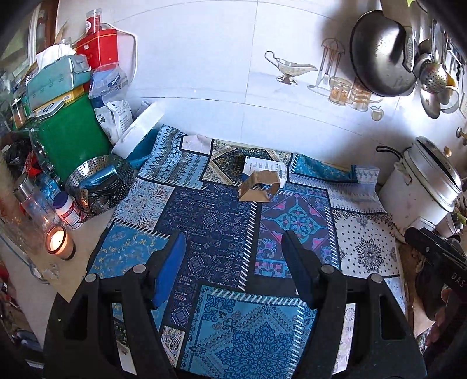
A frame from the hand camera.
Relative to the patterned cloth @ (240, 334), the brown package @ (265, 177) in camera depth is farther.
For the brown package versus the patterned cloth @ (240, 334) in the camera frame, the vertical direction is up.
